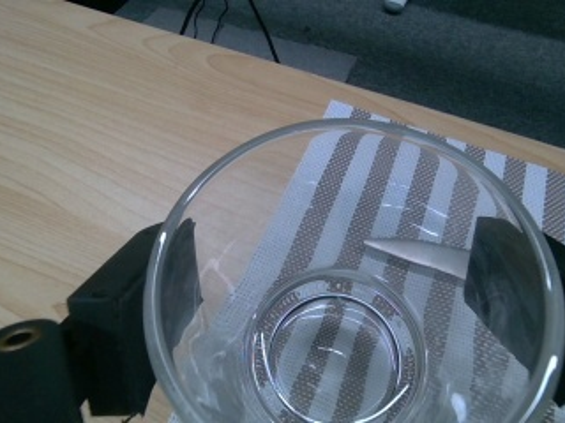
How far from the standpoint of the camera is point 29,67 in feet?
0.818

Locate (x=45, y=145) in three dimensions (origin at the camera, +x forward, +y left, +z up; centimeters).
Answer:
(21.8, 13.1, 3.7)

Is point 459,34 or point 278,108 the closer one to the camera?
point 278,108

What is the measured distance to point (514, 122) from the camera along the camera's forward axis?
44.06 inches

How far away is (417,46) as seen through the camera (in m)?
1.284

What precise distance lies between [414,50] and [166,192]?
1303mm

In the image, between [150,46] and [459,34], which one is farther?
[459,34]

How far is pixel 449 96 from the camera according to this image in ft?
3.848

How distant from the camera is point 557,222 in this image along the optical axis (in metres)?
0.188

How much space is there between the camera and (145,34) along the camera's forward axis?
26.5 cm

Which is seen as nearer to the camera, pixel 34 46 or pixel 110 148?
pixel 110 148

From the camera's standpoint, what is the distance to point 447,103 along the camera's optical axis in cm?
115.8

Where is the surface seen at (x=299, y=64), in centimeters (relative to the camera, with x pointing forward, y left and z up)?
(124.5, -5.7, 48.0)

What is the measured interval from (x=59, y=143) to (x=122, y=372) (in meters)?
0.192

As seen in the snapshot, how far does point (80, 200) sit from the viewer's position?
20.0 centimetres

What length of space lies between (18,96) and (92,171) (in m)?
0.081

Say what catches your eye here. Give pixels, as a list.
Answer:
- clear empty glass (343,351)

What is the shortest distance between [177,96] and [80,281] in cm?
12.1
